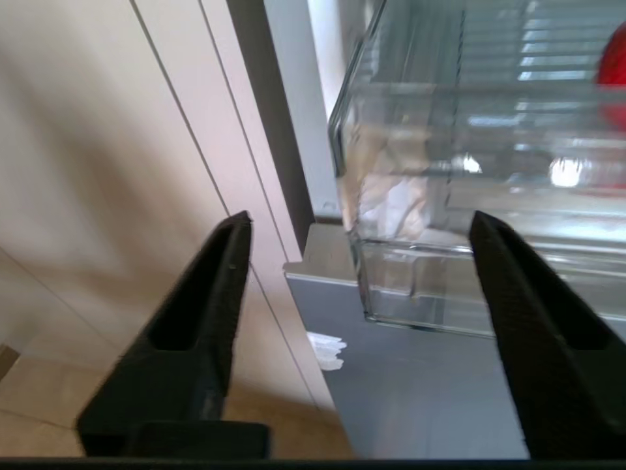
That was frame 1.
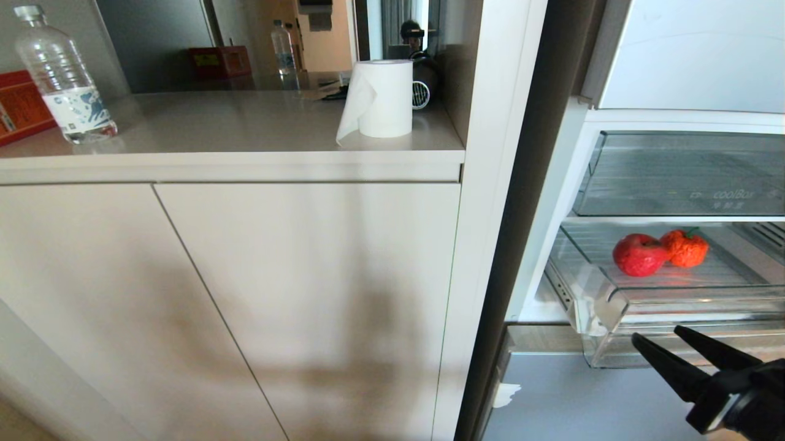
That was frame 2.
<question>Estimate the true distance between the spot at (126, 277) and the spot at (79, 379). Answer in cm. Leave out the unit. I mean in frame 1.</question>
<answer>75.3</answer>
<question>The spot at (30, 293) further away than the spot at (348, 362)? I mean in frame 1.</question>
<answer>yes</answer>
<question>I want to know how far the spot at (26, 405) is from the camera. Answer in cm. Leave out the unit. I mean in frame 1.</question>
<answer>117.6</answer>
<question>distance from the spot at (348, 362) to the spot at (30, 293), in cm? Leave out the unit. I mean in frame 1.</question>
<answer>67.4</answer>
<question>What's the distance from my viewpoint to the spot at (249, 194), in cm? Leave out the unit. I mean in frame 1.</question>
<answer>40.5</answer>
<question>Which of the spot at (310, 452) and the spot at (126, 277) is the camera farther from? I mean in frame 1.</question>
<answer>spot at (310, 452)</answer>
